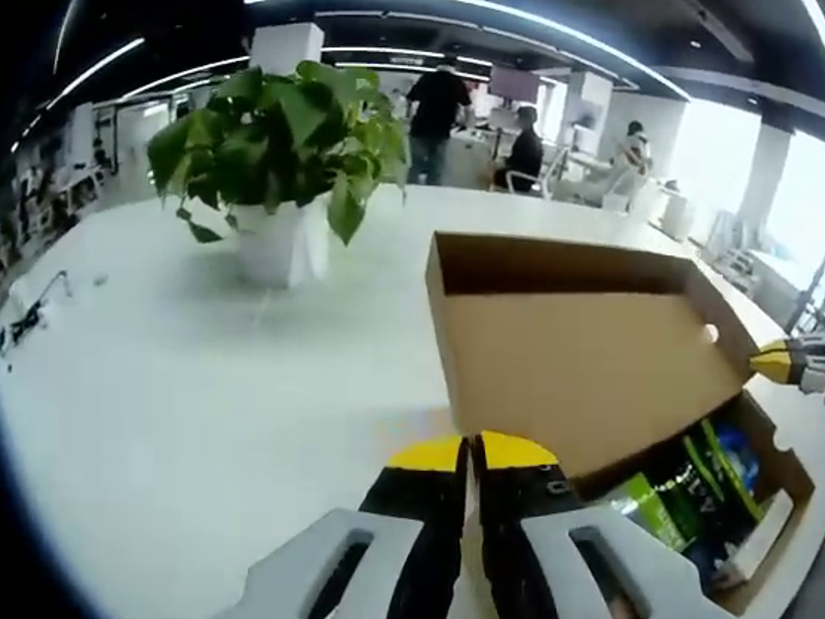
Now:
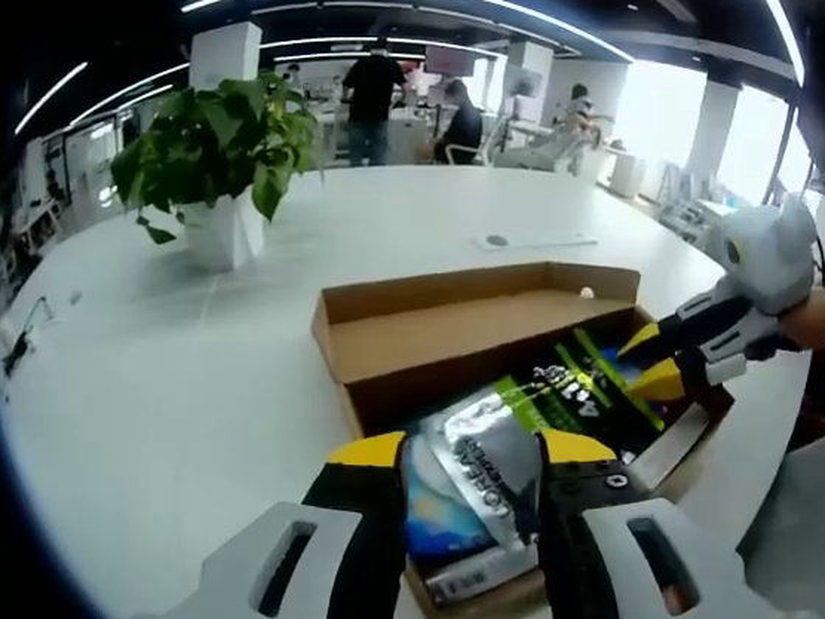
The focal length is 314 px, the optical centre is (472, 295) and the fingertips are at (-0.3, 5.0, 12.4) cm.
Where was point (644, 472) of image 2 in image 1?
[741, 563]
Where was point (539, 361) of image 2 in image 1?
[671, 460]
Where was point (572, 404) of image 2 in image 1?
[695, 501]
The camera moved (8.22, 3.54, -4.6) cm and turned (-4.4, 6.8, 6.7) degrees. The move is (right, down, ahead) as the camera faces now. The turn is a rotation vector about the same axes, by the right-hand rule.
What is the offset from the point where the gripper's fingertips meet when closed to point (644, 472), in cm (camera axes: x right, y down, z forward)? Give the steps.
Match in image 1: (741, 563)
Lens distortion: too large to triangulate
Estimated depth ≈ 17.2 cm
Right of the camera ≈ 12.2 cm
Down from the camera ≈ 12.6 cm
From the fingertips = (right, down, depth) − fingertips = (12.2, 12.6, 17.2) − (-0.3, 5.0, 12.4) = (12.5, 7.6, 4.8) cm
Would closing now pinch that exact spot? no
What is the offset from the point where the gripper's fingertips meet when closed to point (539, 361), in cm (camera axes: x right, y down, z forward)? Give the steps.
Match in image 1: (671, 460)
Lens distortion: too large to triangulate
Estimated depth ≈ 25.2 cm
Right of the camera ≈ 5.5 cm
Down from the camera ≈ 5.4 cm
From the fingertips = (right, down, depth) − fingertips = (5.5, 5.4, 25.2) − (-0.3, 5.0, 12.4) = (5.8, 0.4, 12.8) cm
Would closing now pinch that exact spot? no
